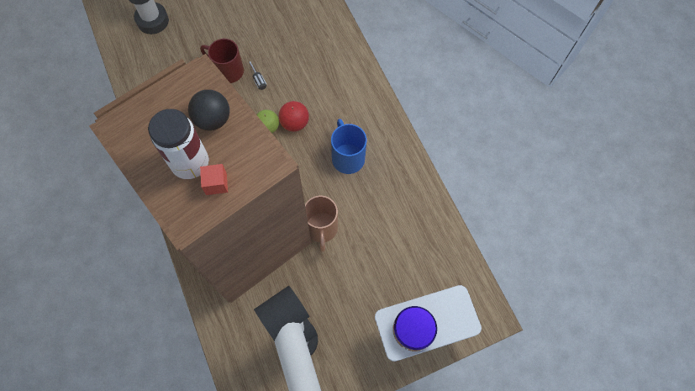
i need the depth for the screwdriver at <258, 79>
1.48 metres
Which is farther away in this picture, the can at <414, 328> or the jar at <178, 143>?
the can
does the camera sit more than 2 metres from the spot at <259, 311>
no
